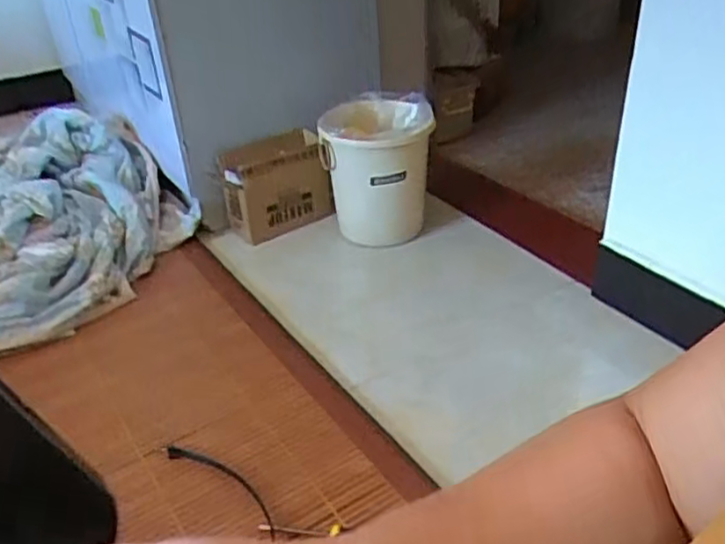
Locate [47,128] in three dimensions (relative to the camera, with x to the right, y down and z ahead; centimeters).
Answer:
(-87.8, -39.8, 197.2)

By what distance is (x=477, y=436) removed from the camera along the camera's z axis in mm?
1152

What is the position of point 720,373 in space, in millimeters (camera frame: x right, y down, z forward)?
(165, 47, 317)

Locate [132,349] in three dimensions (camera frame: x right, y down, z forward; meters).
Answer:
(-0.440, 0.147, 1.350)

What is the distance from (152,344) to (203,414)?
30.3cm

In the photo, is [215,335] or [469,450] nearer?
[469,450]

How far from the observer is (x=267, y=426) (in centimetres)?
105.8

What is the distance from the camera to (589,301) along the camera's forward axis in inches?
48.36

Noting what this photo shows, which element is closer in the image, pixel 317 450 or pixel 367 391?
pixel 317 450

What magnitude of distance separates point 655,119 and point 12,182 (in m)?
1.432

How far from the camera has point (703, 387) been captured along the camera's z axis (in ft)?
1.066

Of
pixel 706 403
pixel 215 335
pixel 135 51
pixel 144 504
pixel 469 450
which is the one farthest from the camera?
pixel 135 51

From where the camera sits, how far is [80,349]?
135.1 centimetres

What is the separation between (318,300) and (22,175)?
834 millimetres

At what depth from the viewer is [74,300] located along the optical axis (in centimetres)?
136.6

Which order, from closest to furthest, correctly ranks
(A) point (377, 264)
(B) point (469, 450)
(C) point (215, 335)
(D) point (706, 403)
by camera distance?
(D) point (706, 403)
(B) point (469, 450)
(C) point (215, 335)
(A) point (377, 264)

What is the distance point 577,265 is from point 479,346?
1.937 ft

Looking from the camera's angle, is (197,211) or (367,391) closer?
(367,391)

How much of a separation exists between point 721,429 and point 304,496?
715mm

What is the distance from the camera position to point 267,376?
1152 mm

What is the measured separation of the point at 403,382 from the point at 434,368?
57 mm

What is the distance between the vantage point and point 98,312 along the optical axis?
138.5 cm

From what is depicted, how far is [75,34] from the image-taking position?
98.49 inches
